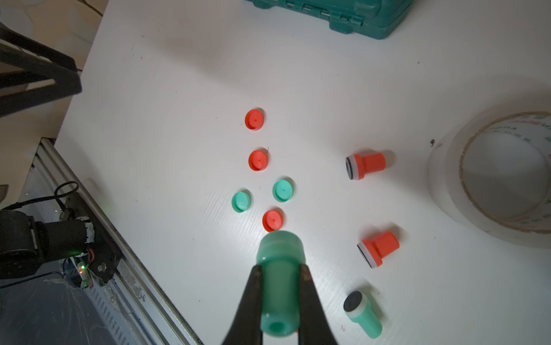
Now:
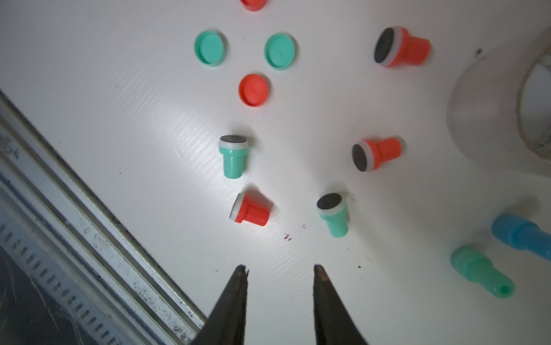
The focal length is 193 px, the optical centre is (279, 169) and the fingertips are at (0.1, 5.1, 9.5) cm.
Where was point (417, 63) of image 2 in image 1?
[381, 169]
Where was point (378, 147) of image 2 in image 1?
[375, 246]
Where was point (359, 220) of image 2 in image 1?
[392, 314]
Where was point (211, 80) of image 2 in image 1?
[246, 221]
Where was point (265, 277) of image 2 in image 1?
out of view
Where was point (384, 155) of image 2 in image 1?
[382, 251]
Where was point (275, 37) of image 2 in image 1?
[278, 181]
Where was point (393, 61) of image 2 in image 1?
[359, 175]
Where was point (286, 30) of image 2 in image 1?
[284, 175]
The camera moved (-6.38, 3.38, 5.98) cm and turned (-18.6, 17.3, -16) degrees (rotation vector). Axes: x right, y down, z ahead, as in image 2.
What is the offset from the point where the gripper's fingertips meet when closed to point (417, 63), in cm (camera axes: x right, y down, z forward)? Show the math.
Same point in image 1: (381, 169)
Lens distortion: small
Corrected for the turn = (381, 169) rotated by (18.6, -17.3, 16) degrees = (322, 127)
Shift in x = 322 - 417 = -95 px
Pixels from centre = 322 - 279 = 43 px
Depth = (focal length * move right - pixels from centre * move ahead) / shift = (193 * (-6.38) - 43 * 5.98) / (-95) = (-1231.34 - 257.14) / (-95) = -1488.48 / (-95) = 15.7 cm
Right of the camera ~ 11.2 cm
Down from the camera ~ -8.0 cm
From the fingertips = (right, down, depth) - fingertips = (11.2, -8.0, 15.7) - (0.1, 5.1, 9.5) = (11.1, -13.1, 6.2) cm
Between the fingers? no
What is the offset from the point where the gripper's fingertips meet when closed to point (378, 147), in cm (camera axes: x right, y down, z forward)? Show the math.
Same point in image 1: (375, 246)
Lens distortion: small
Corrected for the turn = (375, 246) rotated by (18.6, -17.3, 16) degrees = (293, 189)
Shift in x = 293 - 378 = -85 px
Pixels from centre = 293 - 279 = 14 px
Depth = (focal length * move right - pixels from centre * move ahead) / shift = (193 * (-6.38) - 14 * 5.98) / (-85) = (-1231.34 - 83.72) / (-85) = -1315.06 / (-85) = 15.5 cm
Right of the camera ~ 8.0 cm
Down from the camera ~ -1.6 cm
From the fingertips = (right, down, depth) - fingertips = (8.0, -1.6, 15.5) - (0.1, 5.1, 9.5) = (7.9, -6.7, 6.0) cm
Between the fingers? no
